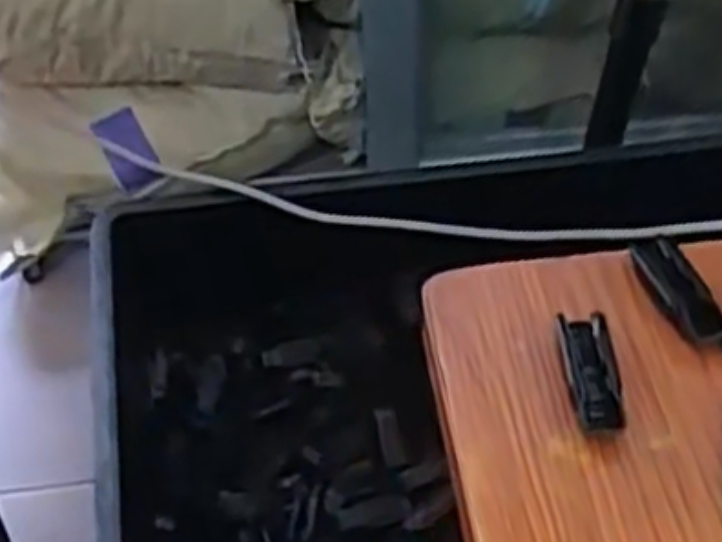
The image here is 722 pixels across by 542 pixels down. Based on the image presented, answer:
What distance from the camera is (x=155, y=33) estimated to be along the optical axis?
123.4cm

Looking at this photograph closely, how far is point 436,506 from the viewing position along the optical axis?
2.898ft

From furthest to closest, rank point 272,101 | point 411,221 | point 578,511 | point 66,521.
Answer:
1. point 272,101
2. point 66,521
3. point 411,221
4. point 578,511

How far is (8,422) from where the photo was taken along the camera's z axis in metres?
1.235

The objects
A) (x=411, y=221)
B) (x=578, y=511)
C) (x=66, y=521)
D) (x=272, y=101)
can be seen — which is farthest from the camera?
(x=272, y=101)

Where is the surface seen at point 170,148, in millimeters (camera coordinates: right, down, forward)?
(-219, -141, 1347)

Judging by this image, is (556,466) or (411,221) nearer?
(556,466)

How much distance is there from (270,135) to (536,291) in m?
0.856

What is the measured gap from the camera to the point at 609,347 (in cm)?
50.5

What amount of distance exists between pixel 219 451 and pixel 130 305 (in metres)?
0.160

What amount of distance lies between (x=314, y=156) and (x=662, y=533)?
98.0 cm

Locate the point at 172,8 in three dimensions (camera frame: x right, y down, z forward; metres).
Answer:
(-0.194, -0.271, 1.199)

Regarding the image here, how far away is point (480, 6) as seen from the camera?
1.244 metres

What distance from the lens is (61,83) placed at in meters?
1.287

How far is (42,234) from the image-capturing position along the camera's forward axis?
4.138 feet

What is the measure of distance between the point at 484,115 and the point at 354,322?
462 millimetres

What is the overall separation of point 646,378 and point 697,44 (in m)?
1.013

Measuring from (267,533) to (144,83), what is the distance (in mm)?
590

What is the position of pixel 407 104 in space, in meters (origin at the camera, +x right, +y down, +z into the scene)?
(0.055, -0.198, 1.372)

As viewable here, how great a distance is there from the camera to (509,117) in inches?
54.55

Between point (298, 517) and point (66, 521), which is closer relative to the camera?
point (298, 517)

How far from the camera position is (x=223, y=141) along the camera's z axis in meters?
1.331
